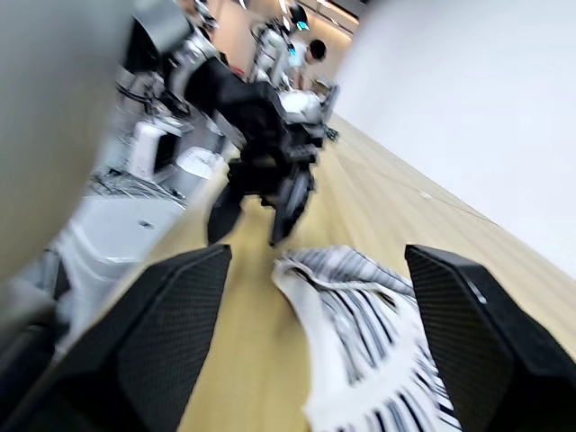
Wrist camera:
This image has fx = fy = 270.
How far is it from the shirt at (369,314) over to pixel (32,211)? [inches]
=> approx. 10.9 inches
How far is it from pixel (169,230) over to pixel (193,280)? [inches]
=> approx. 8.7 inches
How far is it from pixel (265,323) over to pixel (262,161)? [inches]
=> approx. 5.8 inches
How far is it from pixel (400,391) over to pixel (200,49)? [inches]
=> approx. 13.3 inches
Check which of the shirt at (369,314) and pixel (32,211) is farther from the camera.
=> the shirt at (369,314)
Note to self: check how much farther pixel (400,391) is from the camera than pixel (193,280). [inches]
=> approx. 5.3 inches
How far away from the viewer does pixel (200,49) sit? [inches]
=> approx. 9.9 inches
